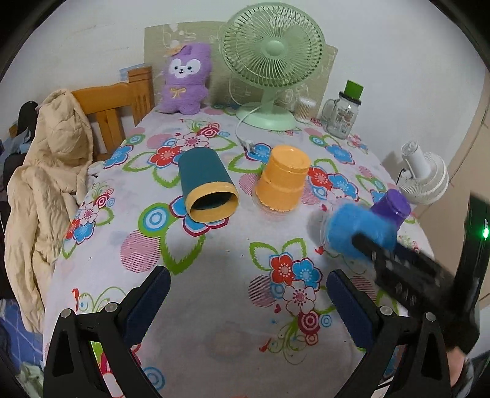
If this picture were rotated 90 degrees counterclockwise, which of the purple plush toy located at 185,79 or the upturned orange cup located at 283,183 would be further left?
The purple plush toy
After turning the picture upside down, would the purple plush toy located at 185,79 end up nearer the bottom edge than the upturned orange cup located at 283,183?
Yes
